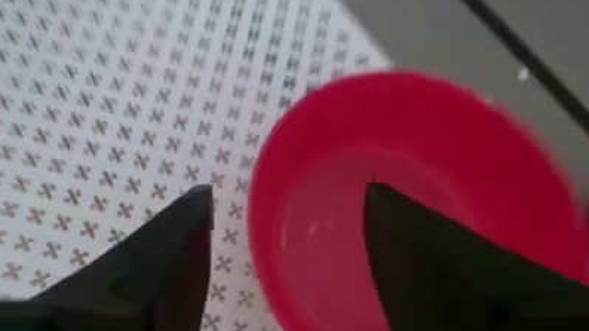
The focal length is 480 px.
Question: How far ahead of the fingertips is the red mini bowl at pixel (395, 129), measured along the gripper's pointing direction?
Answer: Roughly 9.9 cm

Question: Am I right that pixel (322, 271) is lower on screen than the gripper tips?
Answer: Yes

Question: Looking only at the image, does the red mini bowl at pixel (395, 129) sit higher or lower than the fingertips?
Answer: Higher

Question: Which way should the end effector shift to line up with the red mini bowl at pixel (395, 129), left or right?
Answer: Right

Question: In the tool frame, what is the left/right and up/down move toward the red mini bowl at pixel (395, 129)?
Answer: Right by 5.8 cm / down by 2.2 cm

